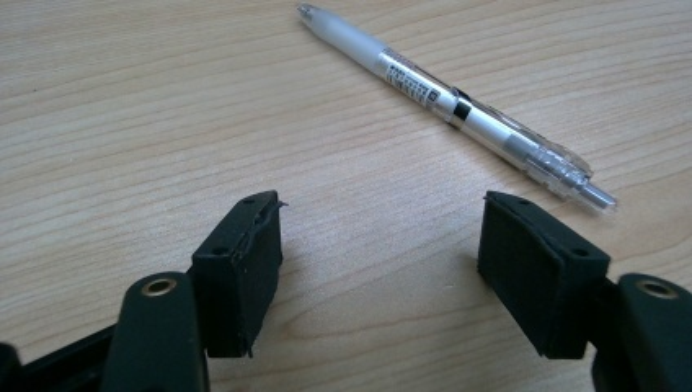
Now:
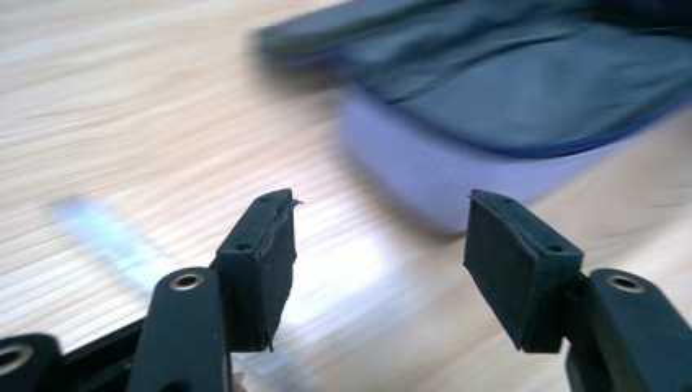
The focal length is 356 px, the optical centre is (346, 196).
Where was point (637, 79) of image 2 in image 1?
out of view
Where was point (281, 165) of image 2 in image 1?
[522, 17]
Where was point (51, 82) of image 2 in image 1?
out of view
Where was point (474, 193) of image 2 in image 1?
on the gripper
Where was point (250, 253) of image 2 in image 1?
on the gripper
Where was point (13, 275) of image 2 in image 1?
[274, 67]
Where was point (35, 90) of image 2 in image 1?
out of view
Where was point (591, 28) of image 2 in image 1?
out of view
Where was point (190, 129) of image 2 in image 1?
out of view
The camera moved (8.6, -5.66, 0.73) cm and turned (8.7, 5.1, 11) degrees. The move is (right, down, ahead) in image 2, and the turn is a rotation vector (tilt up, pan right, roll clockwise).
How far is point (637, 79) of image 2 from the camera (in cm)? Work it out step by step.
Match in image 1: out of view, so can't triangulate
Depth by eye ≈ 19.6 cm
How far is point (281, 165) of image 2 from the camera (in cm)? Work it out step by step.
Match in image 1: (522, 17)
Lens distortion: small
Without the rotation = (522, 17) rotated by (-8.7, -5.1, -11) degrees = (446, 61)
Parallax in x = 446 - 281 = 165 px
Pixels from centre = 446 - 346 = 100 px
Depth = (focal length · move right - pixels from centre · move ahead) / parallax = (356 · 8.6 - 100 · 0.73) / 165 = (3061.6 - 73) / 165 = 2988.6 / 165 = 18.1 cm
